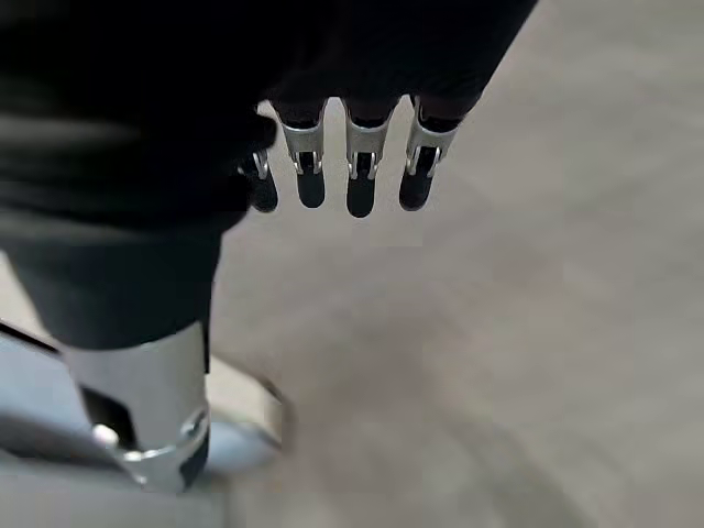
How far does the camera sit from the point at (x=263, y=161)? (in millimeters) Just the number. 143
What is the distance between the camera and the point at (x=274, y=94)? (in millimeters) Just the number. 65
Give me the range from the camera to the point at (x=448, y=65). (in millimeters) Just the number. 74
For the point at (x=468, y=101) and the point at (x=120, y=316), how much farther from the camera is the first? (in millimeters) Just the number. 43
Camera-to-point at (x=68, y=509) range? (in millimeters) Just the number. 213
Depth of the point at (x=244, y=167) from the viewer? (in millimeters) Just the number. 110
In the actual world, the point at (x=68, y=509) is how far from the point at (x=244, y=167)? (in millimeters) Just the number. 246
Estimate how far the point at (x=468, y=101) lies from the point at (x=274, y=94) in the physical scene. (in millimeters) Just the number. 60
